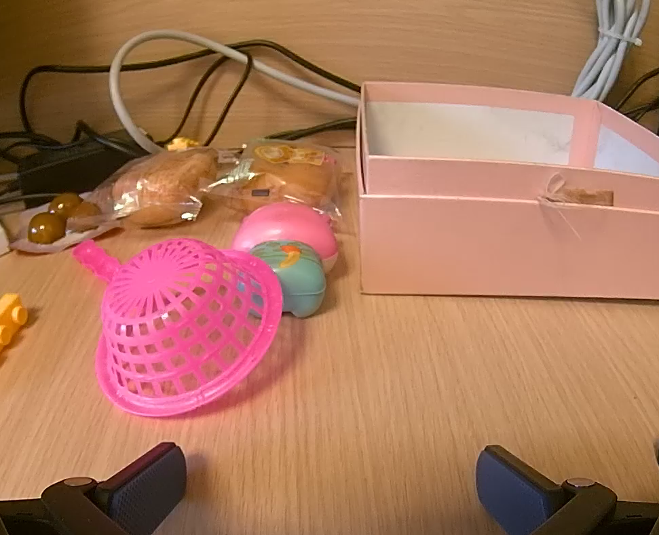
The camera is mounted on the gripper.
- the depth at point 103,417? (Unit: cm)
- Its depth is about 17.0 centimeters.
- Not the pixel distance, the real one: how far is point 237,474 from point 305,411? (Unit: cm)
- Estimated: 3.6 centimeters.
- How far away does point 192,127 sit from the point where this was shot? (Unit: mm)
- Looks like 420 millimeters.
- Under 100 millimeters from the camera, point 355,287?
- No
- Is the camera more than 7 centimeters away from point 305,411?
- Yes
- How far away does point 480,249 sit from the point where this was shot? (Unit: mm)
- 231 millimeters, roughly.
